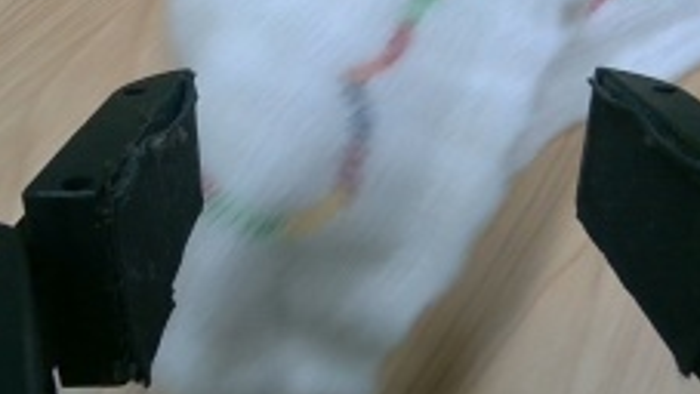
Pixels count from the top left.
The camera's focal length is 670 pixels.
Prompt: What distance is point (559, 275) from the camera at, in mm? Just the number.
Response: 147

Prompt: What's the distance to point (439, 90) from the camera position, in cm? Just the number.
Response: 16.7

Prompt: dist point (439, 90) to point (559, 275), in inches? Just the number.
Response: 2.1

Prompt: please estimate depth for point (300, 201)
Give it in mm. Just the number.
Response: 155

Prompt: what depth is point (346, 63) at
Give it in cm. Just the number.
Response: 17.1

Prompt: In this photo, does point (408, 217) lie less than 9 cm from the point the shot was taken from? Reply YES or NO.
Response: NO

